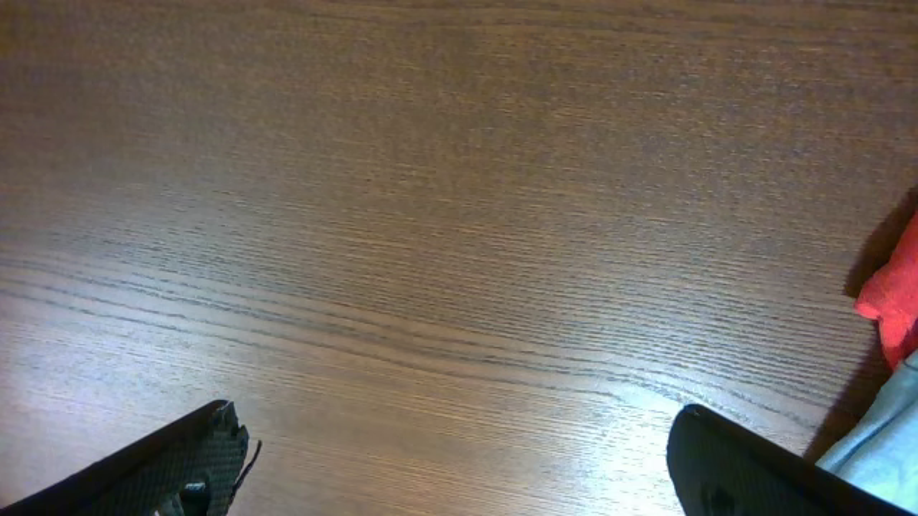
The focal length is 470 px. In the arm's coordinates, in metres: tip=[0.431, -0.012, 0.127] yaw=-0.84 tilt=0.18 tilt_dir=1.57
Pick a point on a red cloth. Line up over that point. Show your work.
Red cloth: pixel (887, 300)
Going straight down, the gripper lands at: (494, 245)
Error right in the picture ≈ 0.164 m
Error up in the picture ≈ -0.014 m
Picture right, in the arm's axes = (cos(yaw), sin(yaw)) = (cos(-0.84), sin(-0.84)) = (0.667, -0.745)
Picture up, in the arm's axes = (-sin(yaw), cos(yaw)) = (0.745, 0.667)
Move = error right × picture right + error up × picture up = 0.164 × (0.667, -0.745) + (-0.014) × (0.745, 0.667) = (0.099, -0.132) m
New position = tip + move = (0.431, -0.012) + (0.099, -0.132) = (0.530, -0.144) m
Length of the move = √(0.099² + (-0.132)²) = 0.165 m
Lined up before the move (within 0.02 m)? 0.165 ≥ 0.02, so no
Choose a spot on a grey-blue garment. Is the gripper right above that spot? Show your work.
Grey-blue garment: pixel (871, 457)
Going straight down, the gripper lands at: (494, 245)
Error right in the picture ≈ 0.176 m
Error up in the picture ≈ -0.090 m
Picture right, in the arm's axes = (cos(yaw), sin(yaw)) = (cos(-0.84), sin(-0.84)) = (0.667, -0.745)
Picture up, in the arm's axes = (-sin(yaw), cos(yaw)) = (0.745, 0.667)
Move = error right × picture right + error up × picture up = 0.176 × (0.667, -0.745) + (-0.090) × (0.745, 0.667) = (0.050, -0.191) m
New position = tip + move = (0.431, -0.012) + (0.050, -0.191) = (0.481, -0.203) m
Length of the move = √(0.050² + (-0.191)²) = 0.197 m
Lined up (within 0.02 m)? 0.197 ≥ 0.02, so no
